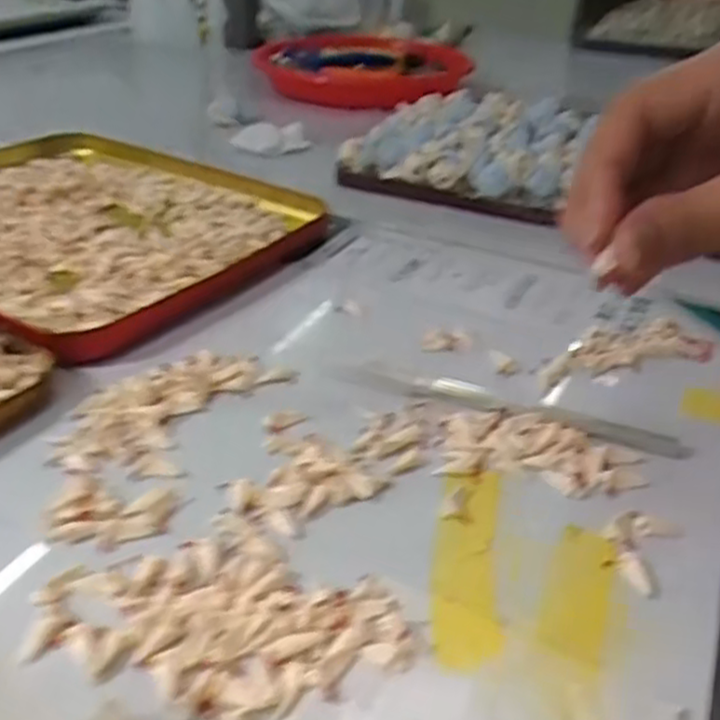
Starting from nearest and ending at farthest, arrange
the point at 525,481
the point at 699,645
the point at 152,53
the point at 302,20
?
1. the point at 699,645
2. the point at 525,481
3. the point at 302,20
4. the point at 152,53

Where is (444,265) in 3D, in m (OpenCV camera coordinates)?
(0.047, -0.052, 0.409)

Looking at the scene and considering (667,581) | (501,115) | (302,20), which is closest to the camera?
(667,581)

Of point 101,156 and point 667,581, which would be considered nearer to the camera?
point 667,581

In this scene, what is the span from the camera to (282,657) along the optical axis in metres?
0.203

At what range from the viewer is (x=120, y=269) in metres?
0.381

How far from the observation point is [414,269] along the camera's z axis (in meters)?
0.414

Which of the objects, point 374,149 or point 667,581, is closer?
point 667,581

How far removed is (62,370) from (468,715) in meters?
0.220

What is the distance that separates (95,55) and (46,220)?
0.755 meters

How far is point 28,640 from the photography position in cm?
20.7

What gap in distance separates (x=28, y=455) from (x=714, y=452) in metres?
0.260

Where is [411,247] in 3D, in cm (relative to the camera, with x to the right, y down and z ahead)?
(3.1, -6.8, 44.2)

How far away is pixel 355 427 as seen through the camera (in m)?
0.291

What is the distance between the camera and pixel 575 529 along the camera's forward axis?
249 mm

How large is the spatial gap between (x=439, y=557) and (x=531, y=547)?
0.105 ft

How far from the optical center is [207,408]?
299 millimetres

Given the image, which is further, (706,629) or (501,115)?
(501,115)

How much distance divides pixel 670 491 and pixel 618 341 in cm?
9.7

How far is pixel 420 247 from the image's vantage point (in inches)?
17.21

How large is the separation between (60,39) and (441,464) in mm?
1057

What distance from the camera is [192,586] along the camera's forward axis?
0.225 metres

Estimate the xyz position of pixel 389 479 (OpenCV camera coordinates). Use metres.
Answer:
(0.011, 0.043, 0.267)
